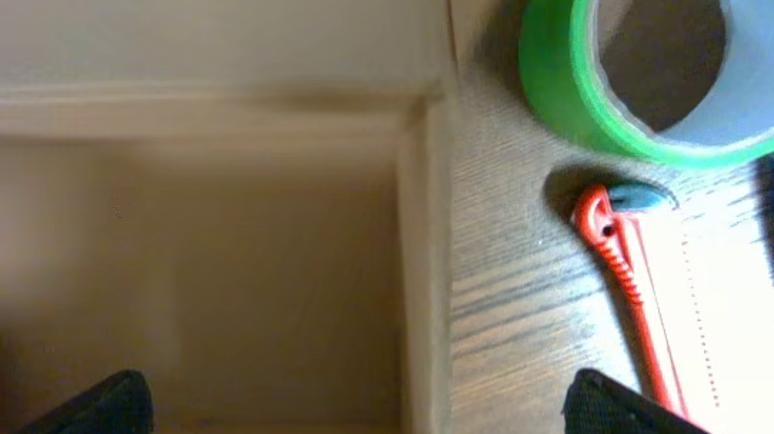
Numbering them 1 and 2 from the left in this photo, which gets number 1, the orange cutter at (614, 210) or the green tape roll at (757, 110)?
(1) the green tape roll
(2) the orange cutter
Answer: 2
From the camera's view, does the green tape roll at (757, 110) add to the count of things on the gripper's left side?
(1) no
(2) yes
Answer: 1
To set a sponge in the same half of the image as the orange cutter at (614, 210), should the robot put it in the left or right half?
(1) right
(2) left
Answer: 1
